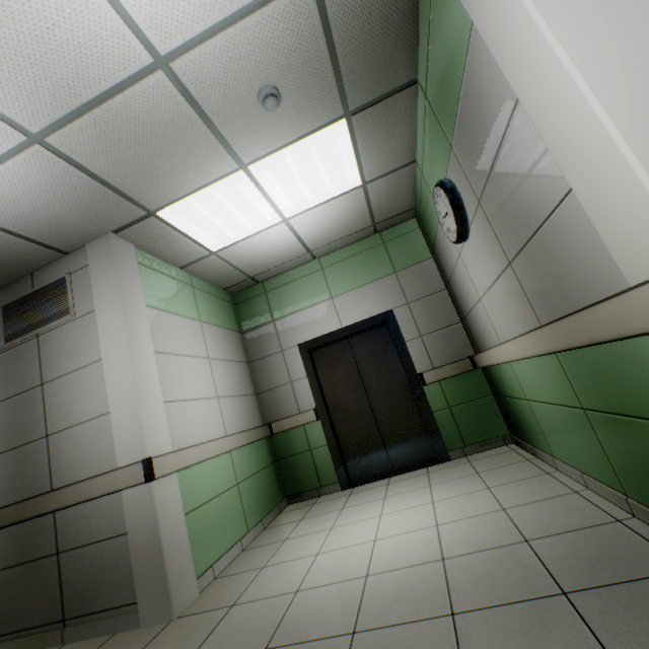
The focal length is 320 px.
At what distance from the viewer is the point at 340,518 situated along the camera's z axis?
10.9 feet

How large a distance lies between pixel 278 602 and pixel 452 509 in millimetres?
1494

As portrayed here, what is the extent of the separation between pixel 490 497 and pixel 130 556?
9.57ft

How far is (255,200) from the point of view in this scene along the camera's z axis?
336 centimetres

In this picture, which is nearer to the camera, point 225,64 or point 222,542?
point 225,64

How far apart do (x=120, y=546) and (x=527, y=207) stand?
12.2 ft

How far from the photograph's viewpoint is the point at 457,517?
2498 mm

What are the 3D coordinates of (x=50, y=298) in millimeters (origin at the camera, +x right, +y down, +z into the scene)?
(-2727, -257, 3227)

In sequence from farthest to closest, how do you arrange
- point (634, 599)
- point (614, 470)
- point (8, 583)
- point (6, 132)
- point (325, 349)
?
point (325, 349), point (8, 583), point (6, 132), point (614, 470), point (634, 599)

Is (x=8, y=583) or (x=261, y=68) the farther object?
(x=8, y=583)

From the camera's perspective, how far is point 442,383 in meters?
4.32

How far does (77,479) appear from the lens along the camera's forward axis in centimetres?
279

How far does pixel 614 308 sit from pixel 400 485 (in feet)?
10.4

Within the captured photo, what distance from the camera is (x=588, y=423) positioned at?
196 centimetres

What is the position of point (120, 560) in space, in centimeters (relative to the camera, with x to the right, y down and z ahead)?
(-161, 186, 256)

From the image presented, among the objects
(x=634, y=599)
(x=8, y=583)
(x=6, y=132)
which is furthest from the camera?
(x=8, y=583)

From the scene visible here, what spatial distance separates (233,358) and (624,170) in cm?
434

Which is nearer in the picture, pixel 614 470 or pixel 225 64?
pixel 614 470

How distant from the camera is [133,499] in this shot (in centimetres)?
260

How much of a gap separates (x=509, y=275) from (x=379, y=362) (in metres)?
2.62

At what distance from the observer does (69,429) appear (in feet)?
9.52

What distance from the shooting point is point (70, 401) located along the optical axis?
2953 millimetres

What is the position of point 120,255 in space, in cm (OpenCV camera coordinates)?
(-200, -68, 317)
